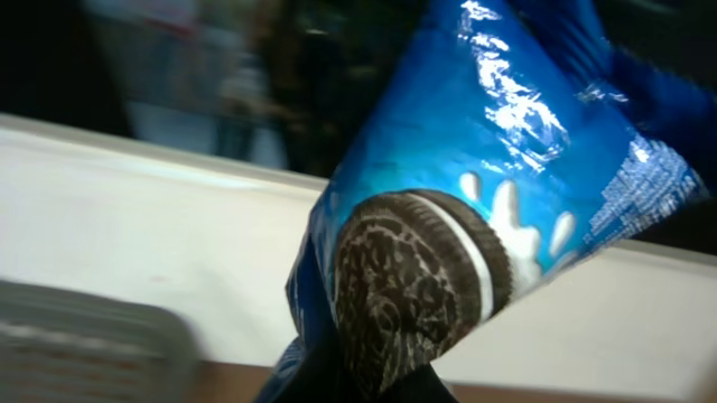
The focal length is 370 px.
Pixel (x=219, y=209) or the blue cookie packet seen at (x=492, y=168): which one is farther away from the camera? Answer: Pixel (x=219, y=209), I'd say.
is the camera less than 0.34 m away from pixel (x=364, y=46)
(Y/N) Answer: N
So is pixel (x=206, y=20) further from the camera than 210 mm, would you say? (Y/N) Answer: Y
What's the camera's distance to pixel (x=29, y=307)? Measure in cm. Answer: Roughly 37.0 cm.
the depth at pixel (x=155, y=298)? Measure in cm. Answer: The depth is 60.4 cm.
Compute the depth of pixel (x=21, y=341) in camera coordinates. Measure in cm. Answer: It's 38.1 cm away.
